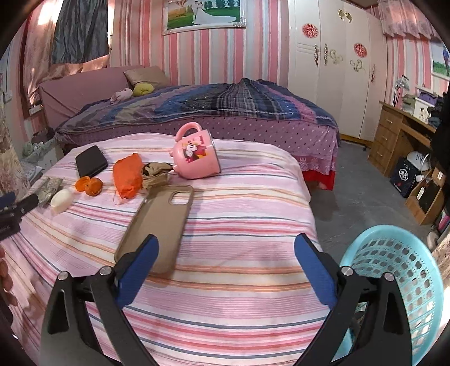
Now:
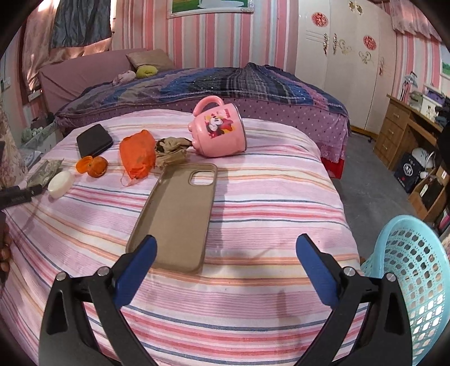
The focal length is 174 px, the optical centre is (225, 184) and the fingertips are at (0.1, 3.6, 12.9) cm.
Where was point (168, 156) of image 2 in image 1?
[152, 179]
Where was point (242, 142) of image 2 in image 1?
[216, 165]
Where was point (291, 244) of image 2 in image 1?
[249, 256]
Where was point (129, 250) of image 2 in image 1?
[118, 257]
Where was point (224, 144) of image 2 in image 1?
[199, 168]
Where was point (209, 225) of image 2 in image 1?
[182, 238]
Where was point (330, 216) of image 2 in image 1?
[293, 230]
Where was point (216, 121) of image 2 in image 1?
[192, 147]
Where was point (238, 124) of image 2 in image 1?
[211, 149]
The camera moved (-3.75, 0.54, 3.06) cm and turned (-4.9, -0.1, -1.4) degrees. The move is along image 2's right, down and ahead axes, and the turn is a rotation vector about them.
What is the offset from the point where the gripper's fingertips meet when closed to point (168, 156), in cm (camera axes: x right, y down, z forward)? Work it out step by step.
Same point in image 1: (152, 179)
Lens distortion: too large to triangulate
Estimated depth ~ 22.3 cm
Right of the camera ~ -7.7 cm
Down from the camera ~ -3.8 cm
From the fingertips = (right, down, depth) - fingertips = (-7.7, -3.8, 22.3) - (0.1, 3.6, 12.9) = (-7.8, -7.4, 9.4) cm
Between the fingers? no
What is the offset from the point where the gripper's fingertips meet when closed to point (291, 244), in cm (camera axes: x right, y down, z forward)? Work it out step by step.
Same point in image 1: (249, 256)
Lens distortion: too large to triangulate
Estimated depth ~ 14.8 cm
Right of the camera ~ 6.2 cm
Down from the camera ~ 5.6 cm
From the fingertips = (right, down, depth) - fingertips = (6.2, 5.6, 14.8) - (0.1, 3.6, 12.9) = (6.1, 2.0, 1.9) cm
Between the fingers? no
